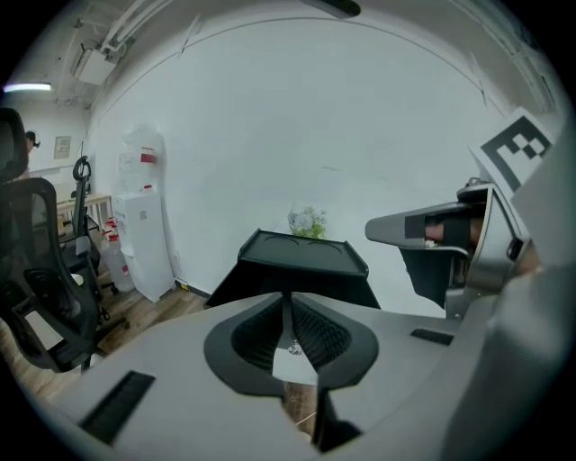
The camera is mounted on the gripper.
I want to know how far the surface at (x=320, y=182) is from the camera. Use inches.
22.9in

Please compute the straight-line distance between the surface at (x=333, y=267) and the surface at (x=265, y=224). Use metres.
0.500m

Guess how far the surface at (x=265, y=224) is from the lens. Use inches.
27.0in

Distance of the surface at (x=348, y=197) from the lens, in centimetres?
57.8cm

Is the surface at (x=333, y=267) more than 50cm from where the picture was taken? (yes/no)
no

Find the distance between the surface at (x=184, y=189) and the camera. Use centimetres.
71.3cm

